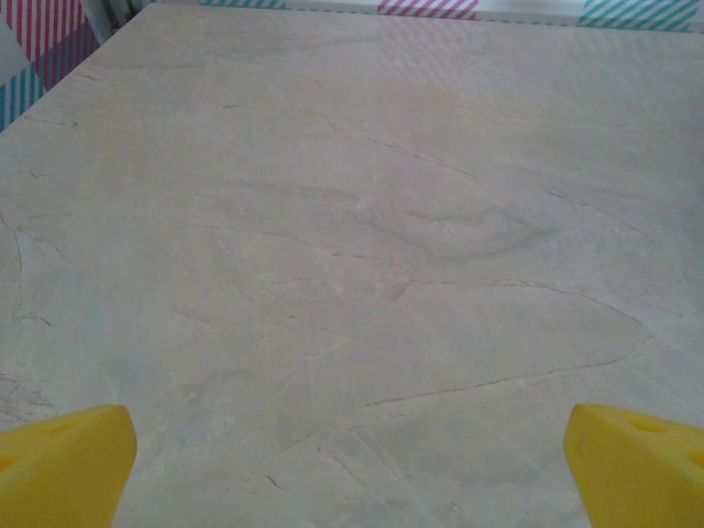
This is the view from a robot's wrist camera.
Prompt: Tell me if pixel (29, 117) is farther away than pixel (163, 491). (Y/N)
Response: Y

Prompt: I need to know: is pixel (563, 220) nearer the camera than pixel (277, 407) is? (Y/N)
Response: N

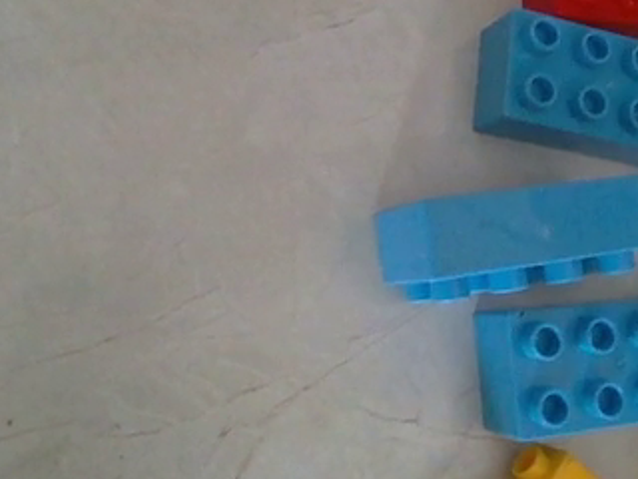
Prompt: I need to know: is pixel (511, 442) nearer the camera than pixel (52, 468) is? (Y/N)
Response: N

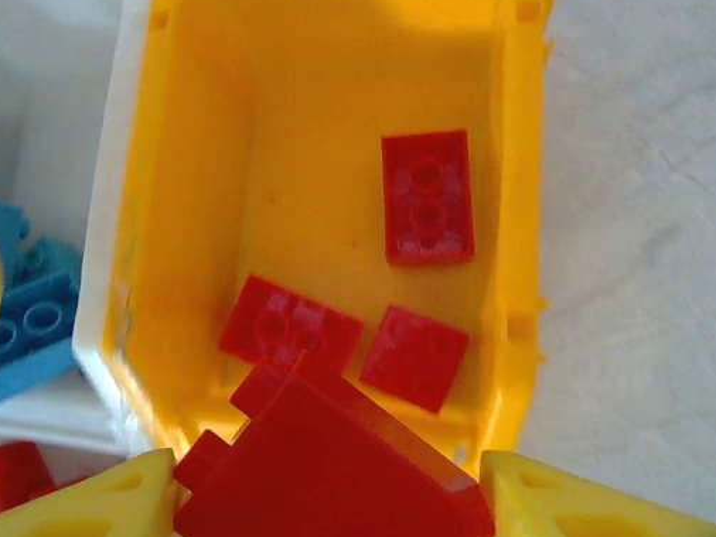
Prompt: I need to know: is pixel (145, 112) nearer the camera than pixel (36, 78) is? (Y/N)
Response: Y

